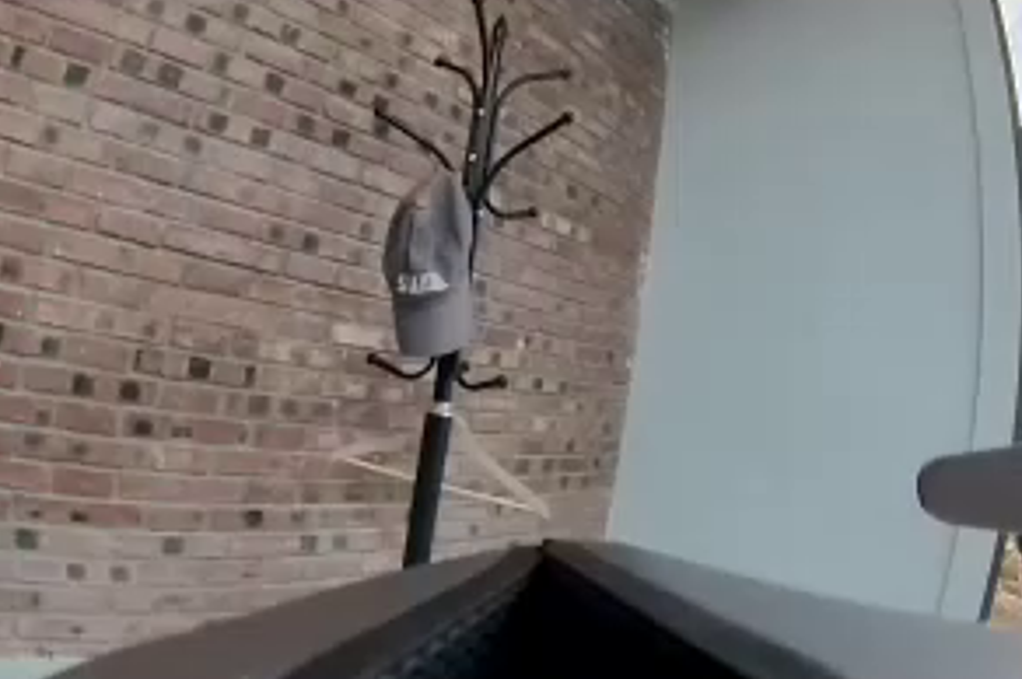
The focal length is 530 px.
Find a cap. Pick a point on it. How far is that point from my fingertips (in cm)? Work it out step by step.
Where the fingertips would meet: pixel (580, 527), depth ~ 11.0 cm
Cap: pixel (428, 236), depth ~ 85.0 cm
Forward = object depth - fingertip depth = 85.0 - 11.0 = 74.0 cm
Right of the fingertips ~ -19.7 cm
Down from the fingertips ~ -13.2 cm
Distance = sqrt(forward**2 + right**2 + down**2) = sqrt(74.0**2 + (-19.7)**2 + (-13.2)**2) = 77.7 cm
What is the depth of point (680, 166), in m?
2.005
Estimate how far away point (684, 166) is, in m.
1.992
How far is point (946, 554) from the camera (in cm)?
114.2
